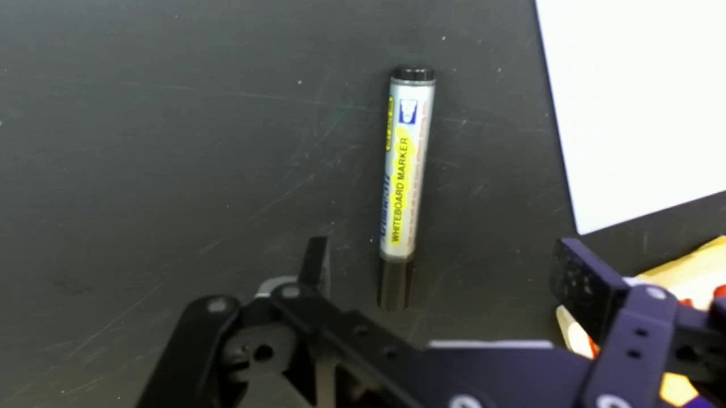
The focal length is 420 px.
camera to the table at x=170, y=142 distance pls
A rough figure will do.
About 20cm.
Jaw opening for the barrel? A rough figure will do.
About 2cm.
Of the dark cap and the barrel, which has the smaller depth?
The barrel.
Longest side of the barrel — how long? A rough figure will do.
About 9cm.
